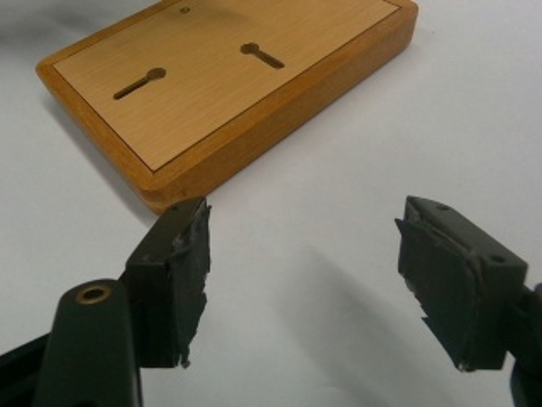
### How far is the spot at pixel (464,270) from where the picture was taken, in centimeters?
approx. 7.1 centimeters

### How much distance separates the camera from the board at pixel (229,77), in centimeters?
approx. 17.3 centimeters

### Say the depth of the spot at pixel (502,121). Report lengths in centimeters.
approx. 17.1 centimeters

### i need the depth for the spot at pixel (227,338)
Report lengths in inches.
approx. 5.1 inches

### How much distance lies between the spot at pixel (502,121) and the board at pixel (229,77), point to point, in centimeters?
approx. 13.0 centimeters

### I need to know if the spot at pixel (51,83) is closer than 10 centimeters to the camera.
no

